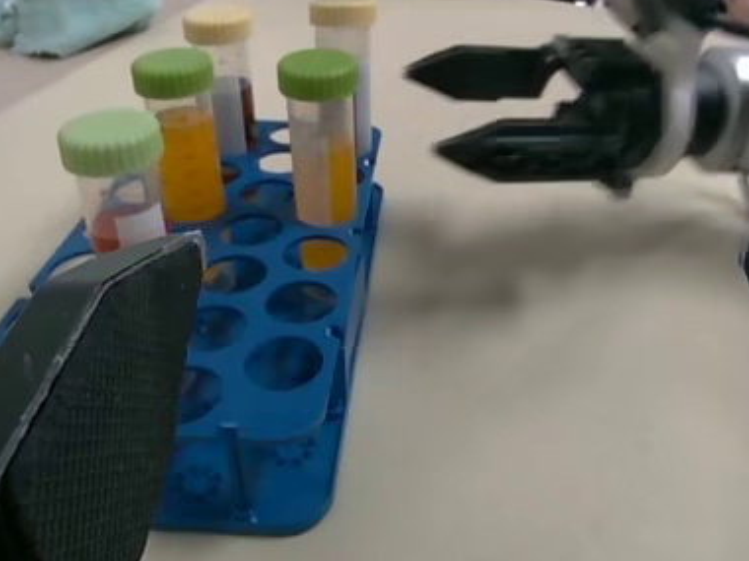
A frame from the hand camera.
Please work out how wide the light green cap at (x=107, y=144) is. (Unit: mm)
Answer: Probably around 33 millimeters.
